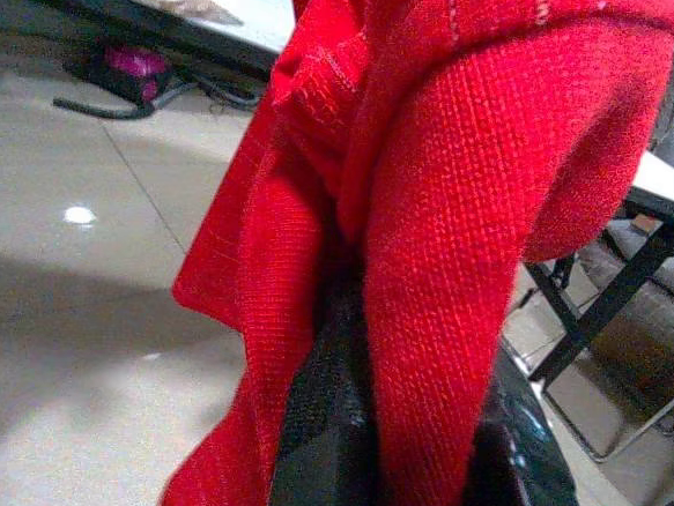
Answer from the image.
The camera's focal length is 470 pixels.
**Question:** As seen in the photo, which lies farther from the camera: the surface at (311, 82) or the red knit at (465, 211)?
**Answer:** The surface at (311, 82)

